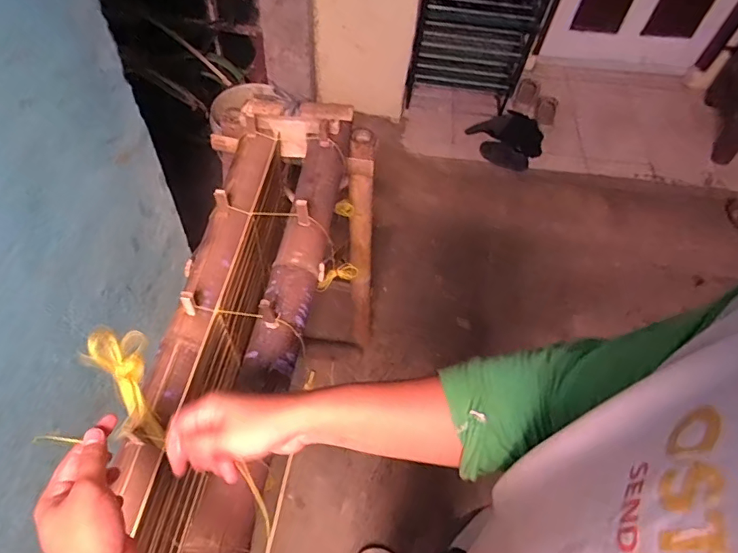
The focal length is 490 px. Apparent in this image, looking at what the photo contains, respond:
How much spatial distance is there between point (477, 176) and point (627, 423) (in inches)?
75.97

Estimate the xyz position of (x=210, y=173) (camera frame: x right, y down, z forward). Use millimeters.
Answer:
(-764, -495, 2288)

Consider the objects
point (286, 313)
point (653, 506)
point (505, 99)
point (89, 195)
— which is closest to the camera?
point (653, 506)

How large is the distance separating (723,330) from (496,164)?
6.649 ft

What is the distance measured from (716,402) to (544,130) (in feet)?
7.367

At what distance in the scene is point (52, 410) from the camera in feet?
2.763

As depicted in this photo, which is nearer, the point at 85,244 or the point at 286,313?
the point at 286,313

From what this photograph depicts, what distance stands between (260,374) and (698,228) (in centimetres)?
194.9

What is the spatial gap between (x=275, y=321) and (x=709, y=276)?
1.821 meters

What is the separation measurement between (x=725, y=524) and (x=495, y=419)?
0.237 metres

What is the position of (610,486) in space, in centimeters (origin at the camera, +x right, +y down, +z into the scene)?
(13.5, 11.8, 28.3)

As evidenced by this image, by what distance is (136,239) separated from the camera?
1.022 meters

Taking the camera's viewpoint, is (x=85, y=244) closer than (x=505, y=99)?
Yes

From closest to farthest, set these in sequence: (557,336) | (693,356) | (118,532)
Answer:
(693,356) < (118,532) < (557,336)

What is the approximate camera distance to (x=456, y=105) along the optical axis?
2364 mm

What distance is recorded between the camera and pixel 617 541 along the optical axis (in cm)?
25.5

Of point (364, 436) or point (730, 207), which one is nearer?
point (364, 436)

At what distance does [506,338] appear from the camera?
1755 millimetres

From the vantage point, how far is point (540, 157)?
2224mm

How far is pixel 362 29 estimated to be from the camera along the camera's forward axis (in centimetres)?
195.3

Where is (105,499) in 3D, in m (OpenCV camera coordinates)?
(-0.216, 0.182, 0.384)

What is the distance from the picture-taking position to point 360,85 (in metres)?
2.214

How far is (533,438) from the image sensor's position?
436mm
